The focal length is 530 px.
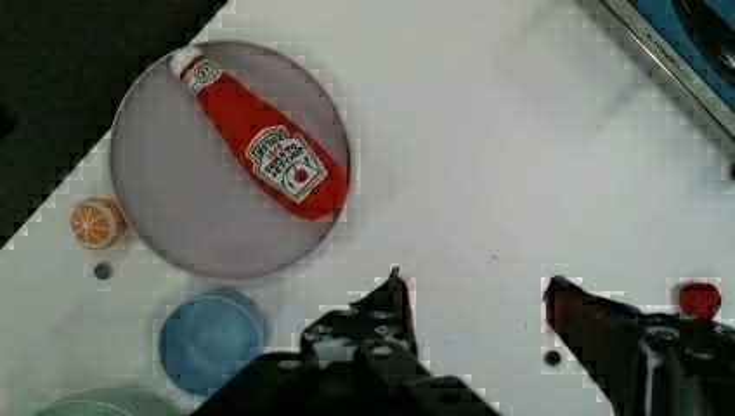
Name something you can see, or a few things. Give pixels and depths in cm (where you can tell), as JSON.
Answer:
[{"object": "blue bowl", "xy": [210, 338]}, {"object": "orange slice", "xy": [96, 224]}, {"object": "ketchup bottle", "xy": [260, 148], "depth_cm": 52.3}, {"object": "round plate", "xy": [156, 200]}]

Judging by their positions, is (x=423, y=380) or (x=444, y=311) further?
(x=444, y=311)

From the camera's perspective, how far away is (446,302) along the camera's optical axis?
1.899 feet

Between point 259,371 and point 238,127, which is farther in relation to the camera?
point 238,127

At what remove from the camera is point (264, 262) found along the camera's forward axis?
55.8cm

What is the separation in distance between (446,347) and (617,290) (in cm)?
19.5

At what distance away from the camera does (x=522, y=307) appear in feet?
1.905

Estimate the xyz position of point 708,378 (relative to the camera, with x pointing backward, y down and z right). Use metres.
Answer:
(-0.102, 0.034, 0.064)

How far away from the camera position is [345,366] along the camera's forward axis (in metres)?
0.109

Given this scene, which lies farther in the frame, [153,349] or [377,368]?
[153,349]

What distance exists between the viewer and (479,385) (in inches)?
22.79

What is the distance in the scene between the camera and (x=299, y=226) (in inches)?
22.07

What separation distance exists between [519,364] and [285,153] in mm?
335

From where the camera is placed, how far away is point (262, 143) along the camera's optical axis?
523 mm

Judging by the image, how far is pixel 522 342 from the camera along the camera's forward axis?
1.902 ft

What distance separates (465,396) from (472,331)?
1.696 feet

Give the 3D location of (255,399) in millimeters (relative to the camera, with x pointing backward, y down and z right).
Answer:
(-90, 33, -20)

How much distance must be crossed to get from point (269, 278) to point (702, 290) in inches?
18.43
